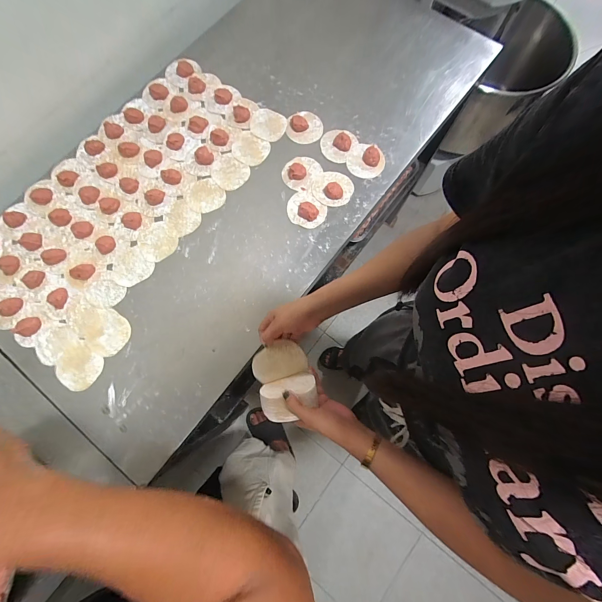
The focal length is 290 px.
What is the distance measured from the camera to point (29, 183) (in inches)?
26.58

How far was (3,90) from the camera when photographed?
1.952ft

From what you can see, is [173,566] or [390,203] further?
[390,203]

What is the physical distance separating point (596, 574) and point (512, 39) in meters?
1.282

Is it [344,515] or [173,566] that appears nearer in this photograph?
[173,566]

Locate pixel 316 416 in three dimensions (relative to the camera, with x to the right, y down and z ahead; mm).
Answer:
(22, 164, 408)

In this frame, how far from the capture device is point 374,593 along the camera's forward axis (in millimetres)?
1054

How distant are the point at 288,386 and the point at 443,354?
0.905ft

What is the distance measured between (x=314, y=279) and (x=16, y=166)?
0.726 m

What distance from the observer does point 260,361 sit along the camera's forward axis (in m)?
0.468

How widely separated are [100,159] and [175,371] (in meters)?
0.490

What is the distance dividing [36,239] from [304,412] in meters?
0.627

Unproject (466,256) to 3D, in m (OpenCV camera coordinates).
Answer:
(0.128, -0.035, 0.223)

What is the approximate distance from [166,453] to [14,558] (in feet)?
0.944

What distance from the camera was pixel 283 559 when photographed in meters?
0.255

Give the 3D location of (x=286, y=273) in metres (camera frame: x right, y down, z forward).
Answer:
(-0.029, -0.053, 0.558)

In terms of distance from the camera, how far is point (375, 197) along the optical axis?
599 mm

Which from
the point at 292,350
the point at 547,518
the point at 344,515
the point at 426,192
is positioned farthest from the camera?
the point at 426,192

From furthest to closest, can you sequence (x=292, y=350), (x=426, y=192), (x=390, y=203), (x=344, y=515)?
(x=426, y=192) > (x=344, y=515) > (x=390, y=203) > (x=292, y=350)

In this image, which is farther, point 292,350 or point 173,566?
point 292,350

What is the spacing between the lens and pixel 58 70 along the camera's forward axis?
24.68 inches

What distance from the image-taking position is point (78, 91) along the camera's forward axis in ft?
2.187

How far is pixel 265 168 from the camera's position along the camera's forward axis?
2.023 ft
